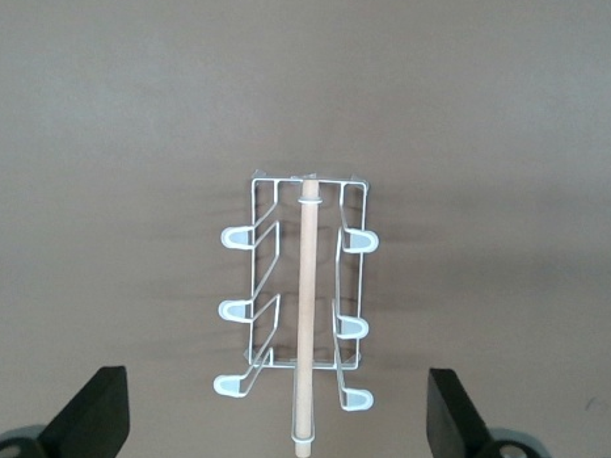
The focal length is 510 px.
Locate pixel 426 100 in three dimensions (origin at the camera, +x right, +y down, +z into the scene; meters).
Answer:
(0.140, -0.148, 0.578)

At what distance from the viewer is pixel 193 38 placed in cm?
56.8

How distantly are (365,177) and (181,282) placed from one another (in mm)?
254

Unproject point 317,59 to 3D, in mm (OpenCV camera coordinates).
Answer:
(14, -193, 571)

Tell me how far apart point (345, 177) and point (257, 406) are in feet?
1.00

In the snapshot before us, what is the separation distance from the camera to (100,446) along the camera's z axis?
13.5cm

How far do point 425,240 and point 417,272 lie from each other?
0.04m

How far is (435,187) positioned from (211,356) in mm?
341

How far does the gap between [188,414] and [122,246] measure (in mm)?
226

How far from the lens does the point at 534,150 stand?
1.925 feet

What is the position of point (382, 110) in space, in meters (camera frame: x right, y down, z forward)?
(0.089, -0.136, 0.581)

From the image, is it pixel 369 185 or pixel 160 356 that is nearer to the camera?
pixel 369 185

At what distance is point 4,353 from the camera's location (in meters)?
0.64

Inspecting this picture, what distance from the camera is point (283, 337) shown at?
24.77 inches

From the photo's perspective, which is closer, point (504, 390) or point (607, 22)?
point (607, 22)

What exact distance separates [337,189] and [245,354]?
23.1 cm

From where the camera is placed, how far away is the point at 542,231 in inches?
23.75

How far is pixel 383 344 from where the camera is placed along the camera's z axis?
24.80 inches

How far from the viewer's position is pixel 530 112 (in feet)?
1.90

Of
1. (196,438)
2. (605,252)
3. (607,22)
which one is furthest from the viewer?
(196,438)

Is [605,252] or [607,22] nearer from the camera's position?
[607,22]

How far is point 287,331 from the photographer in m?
0.63

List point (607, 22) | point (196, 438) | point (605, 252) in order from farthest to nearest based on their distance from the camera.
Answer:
point (196, 438) → point (605, 252) → point (607, 22)
